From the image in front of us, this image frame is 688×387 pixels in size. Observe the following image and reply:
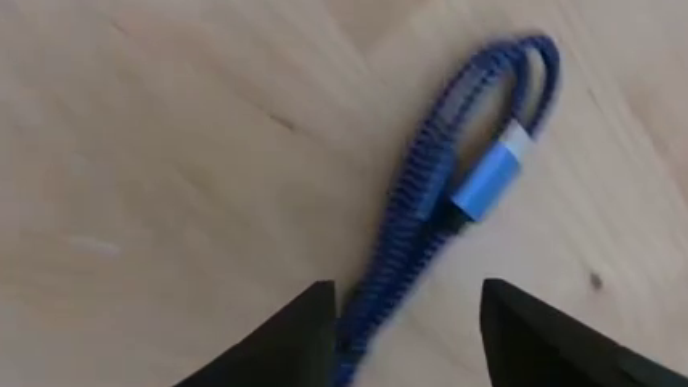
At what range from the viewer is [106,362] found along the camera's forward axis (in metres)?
0.121

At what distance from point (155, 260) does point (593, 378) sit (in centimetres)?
9.2

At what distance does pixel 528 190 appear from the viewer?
0.434 feet

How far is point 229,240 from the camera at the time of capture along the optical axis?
119 millimetres

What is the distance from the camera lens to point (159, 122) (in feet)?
0.361

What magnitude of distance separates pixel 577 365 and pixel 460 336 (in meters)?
0.075

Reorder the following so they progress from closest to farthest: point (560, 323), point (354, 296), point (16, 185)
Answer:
1. point (560, 323)
2. point (16, 185)
3. point (354, 296)

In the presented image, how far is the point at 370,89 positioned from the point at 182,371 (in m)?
0.081

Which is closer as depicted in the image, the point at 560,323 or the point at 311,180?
the point at 560,323

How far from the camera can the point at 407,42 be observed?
116mm

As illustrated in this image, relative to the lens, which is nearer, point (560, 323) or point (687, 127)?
point (560, 323)

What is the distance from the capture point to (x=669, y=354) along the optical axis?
15.7 centimetres

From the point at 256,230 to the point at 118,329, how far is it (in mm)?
39

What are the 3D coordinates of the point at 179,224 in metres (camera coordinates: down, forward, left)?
(0.007, 0.116, 0.037)

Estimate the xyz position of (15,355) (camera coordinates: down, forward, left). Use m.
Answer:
(0.037, 0.116, 0.074)

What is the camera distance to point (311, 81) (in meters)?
0.114

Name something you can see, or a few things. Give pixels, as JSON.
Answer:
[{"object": "purple-blue cable", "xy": [458, 183]}]

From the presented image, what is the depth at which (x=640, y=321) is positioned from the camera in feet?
0.497
